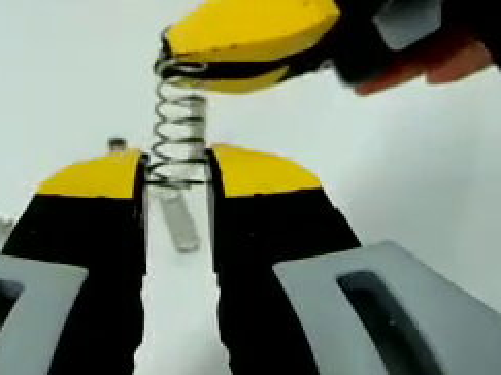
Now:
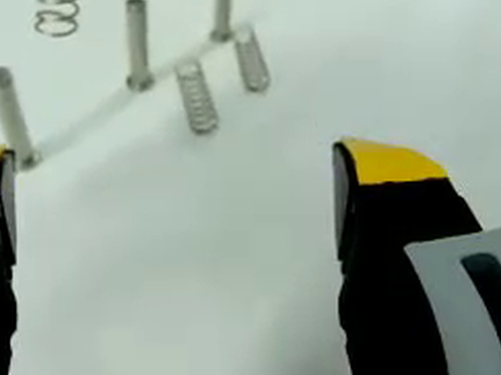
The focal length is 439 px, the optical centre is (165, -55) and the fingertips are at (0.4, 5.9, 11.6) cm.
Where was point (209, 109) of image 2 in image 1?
[190, 230]
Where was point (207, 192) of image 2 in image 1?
[193, 303]
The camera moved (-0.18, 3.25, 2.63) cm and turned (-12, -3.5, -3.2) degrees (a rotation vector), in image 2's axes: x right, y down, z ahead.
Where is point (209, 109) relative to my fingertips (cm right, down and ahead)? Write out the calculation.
Match in image 1: (190, 230)
Lens distortion: too large to triangulate
Estimated depth ≈ 22.7 cm
Right of the camera ≈ 2.4 cm
Down from the camera ≈ 9.0 cm
From the fingertips = (right, down, depth) - fingertips = (2.4, 9.0, 22.7) - (0.4, 5.9, 11.6) = (2.0, 3.1, 11.1) cm
If I closed now, would that point be between the fingertips? no
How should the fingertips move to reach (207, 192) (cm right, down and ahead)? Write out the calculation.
Match in image 1: (193, 303)
Lens distortion: too large to triangulate
Estimated depth ≈ 18.0 cm
Right of the camera ≈ 2.0 cm
Down from the camera ≈ 11.5 cm
From the fingertips = (right, down, depth) - fingertips = (2.0, 11.5, 18.0) - (0.4, 5.9, 11.6) = (1.6, 5.6, 6.4) cm
If I closed now, would that point be between the fingertips? no
